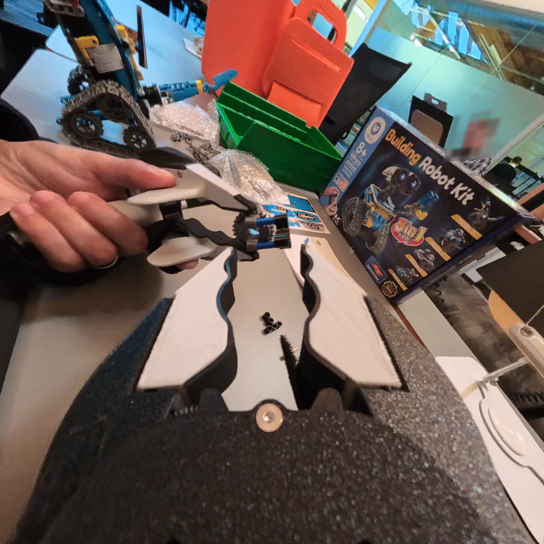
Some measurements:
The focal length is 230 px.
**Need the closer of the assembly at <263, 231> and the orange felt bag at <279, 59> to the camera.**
assembly

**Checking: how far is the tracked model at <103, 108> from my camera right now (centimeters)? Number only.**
30.1

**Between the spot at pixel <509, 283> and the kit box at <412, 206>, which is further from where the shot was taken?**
kit box at <412, 206>

